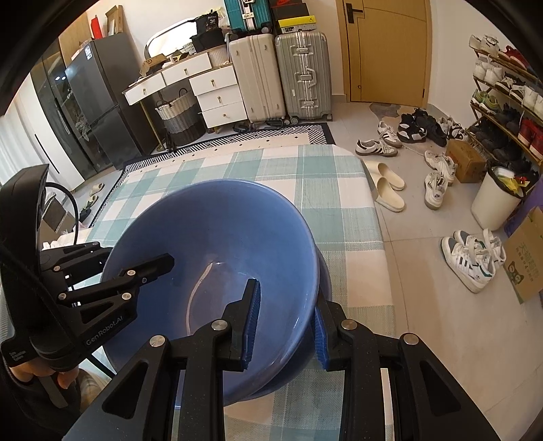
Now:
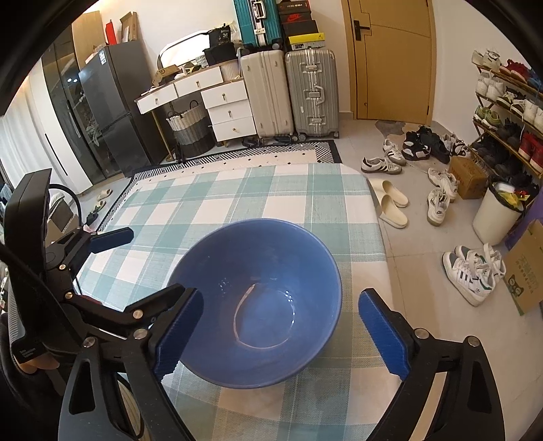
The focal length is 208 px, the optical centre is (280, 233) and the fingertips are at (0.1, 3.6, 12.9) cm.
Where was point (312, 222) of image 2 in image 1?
[302, 208]
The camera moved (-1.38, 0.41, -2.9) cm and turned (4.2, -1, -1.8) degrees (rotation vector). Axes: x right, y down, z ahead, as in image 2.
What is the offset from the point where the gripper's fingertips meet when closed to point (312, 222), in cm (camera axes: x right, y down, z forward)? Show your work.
In image 1: (302, 208)
Lens distortion: small
Corrected for the turn = (302, 208) rotated by (-4.2, 1, 1.8) degrees = (306, 224)
Parallax in x = 306 - 312 = -6 px, too small to triangulate
Depth by eye ≈ 38.3 cm
Right of the camera = (x - centre x) * depth / focal length = (312 - 280) * 38.3 / 208 = 5.9 cm
Down from the camera = (y - centre y) * depth / focal length = (222 - 233) * 38.3 / 208 = -2.0 cm
Offset = (right, down, depth) - fingertips = (5.9, -2.0, 38.3) - (0.1, 3.6, 12.9) = (5.8, -5.6, 25.4) cm
Between the fingers? no
